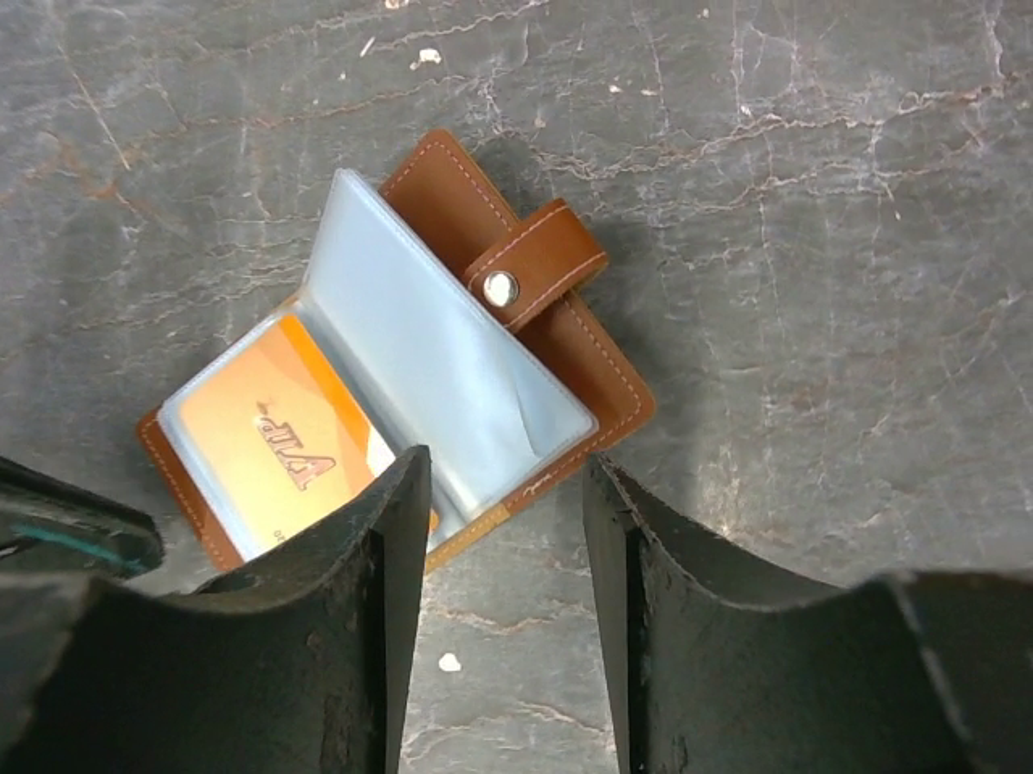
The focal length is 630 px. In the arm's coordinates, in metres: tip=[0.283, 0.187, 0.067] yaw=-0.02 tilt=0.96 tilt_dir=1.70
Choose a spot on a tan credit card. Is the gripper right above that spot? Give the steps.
Tan credit card: at (278, 426)
Going straight down, the gripper lands at: (524, 458)
Gap right in the image ~ -0.085 m
Gap up in the image ~ 0.009 m
Image right, in the arm's axes = (cos(yaw), sin(yaw)) = (cos(-0.02), sin(-0.02)) = (1.000, -0.020)
Image up, in the arm's axes = (-sin(yaw), cos(yaw)) = (0.020, 1.000)
Move = gap right * image right + gap up * image up = -0.085 * (1.000, -0.020) + 0.009 * (0.020, 1.000) = (-0.085, 0.011) m
New position = tip + move = (0.283, 0.187) + (-0.085, 0.011) = (0.198, 0.198) m
Length of the move = sqrt((-0.085)**2 + 0.011**2) = 0.086 m
Lined up (within 0.02 m)? 0.086 >= 0.02, so no
